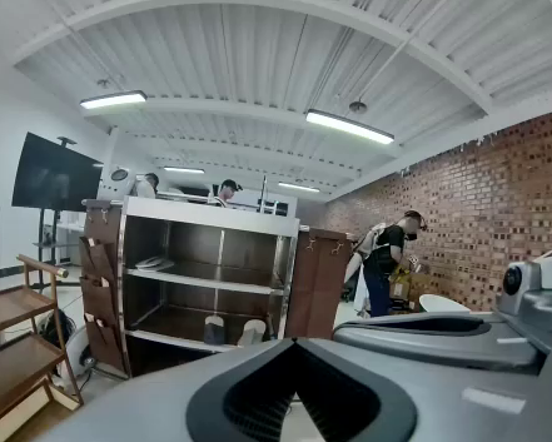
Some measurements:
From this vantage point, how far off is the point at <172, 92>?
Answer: 8.0 ft.
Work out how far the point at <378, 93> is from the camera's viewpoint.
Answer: 6.4 ft.
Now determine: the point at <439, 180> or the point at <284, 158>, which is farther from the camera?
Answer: The point at <284, 158>.
